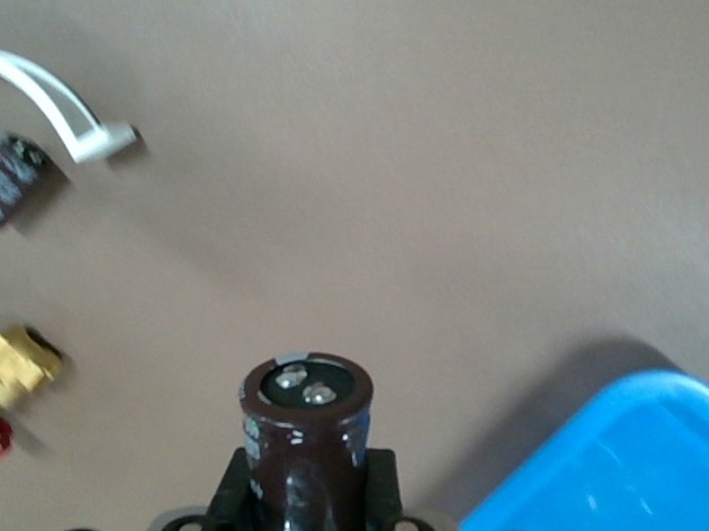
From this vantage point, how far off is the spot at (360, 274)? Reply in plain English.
The spot at (360, 274) is at a depth of 32.1 cm.
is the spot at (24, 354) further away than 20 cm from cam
yes
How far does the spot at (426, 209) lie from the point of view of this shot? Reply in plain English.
The spot at (426, 209) appears at a camera distance of 30.9 cm.
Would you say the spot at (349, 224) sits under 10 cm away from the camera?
no
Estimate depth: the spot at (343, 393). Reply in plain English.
Looking through the camera, the spot at (343, 393) is about 13.8 cm away.
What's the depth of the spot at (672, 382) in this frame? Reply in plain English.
In this image, the depth of the spot at (672, 382) is roughly 27.8 cm.
